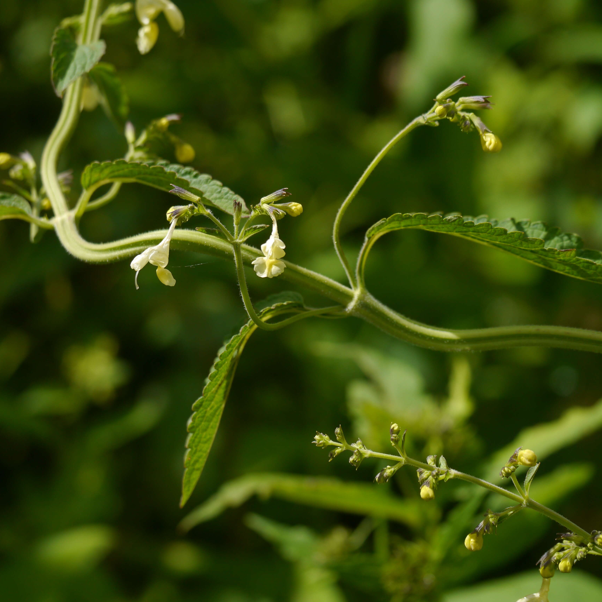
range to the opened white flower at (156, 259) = 8.4 in
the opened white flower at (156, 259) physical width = 0.4 in
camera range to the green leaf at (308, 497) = 12.5 in
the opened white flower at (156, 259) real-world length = 0.6 in
